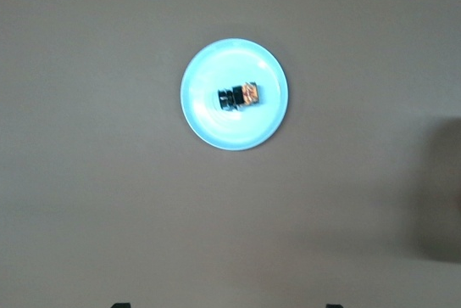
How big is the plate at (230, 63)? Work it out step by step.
Real size ≈ 18.5 cm
Edge pixels: (234, 39), (234, 149)
Size in the image = 149 − 39 = 110 px
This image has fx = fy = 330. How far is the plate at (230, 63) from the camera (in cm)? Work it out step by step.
Distance = focal length × real size / size in the image = 330 × 18.5 / 110 = 55.5 cm
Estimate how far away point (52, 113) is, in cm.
61.3
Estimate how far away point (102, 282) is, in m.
0.662
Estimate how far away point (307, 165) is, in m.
0.591
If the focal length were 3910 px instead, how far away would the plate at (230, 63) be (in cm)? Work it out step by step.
Distance = focal length × real size / size in the image = 3910 × 18.5 / 110 = 657.6 cm
